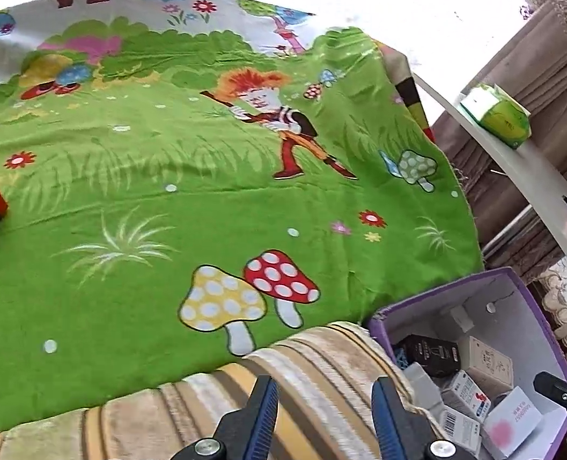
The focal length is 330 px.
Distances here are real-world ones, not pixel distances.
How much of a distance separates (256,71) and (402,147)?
0.262 m

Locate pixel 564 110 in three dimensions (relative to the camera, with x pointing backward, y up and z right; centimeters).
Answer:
(-79.0, 49.1, 93.0)

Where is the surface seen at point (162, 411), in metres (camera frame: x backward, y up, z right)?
(-0.132, -0.082, -0.060)

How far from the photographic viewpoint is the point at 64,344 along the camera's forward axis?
17.7 centimetres

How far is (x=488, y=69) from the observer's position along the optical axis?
74.9 centimetres

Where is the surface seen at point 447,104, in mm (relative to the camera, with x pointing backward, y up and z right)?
(-570, 266, 312)

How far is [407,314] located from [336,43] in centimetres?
46.1

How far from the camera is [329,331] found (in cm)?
21.4

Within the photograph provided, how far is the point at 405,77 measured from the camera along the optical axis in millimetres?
447

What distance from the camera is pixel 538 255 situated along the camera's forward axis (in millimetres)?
1168

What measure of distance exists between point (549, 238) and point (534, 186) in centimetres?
95.8

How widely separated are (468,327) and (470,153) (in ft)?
2.687

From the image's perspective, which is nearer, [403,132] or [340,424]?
[340,424]

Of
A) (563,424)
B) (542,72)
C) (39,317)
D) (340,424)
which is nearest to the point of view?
(340,424)

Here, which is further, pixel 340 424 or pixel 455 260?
pixel 455 260

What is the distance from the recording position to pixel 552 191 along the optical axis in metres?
0.546

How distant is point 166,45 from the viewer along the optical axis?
0.464m

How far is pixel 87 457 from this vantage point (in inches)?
3.83

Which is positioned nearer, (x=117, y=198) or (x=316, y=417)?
(x=316, y=417)

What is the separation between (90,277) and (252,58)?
44.7 cm

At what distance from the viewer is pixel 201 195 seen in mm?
305

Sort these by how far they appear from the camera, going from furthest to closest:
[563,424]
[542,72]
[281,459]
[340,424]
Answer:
1. [542,72]
2. [563,424]
3. [340,424]
4. [281,459]

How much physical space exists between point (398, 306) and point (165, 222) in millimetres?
221
